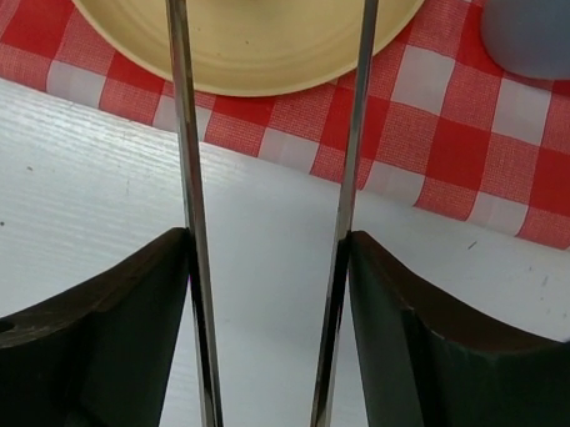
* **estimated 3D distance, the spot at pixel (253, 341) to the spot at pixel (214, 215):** 3in
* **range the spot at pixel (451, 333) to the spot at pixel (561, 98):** 9in
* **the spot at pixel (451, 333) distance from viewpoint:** 3in
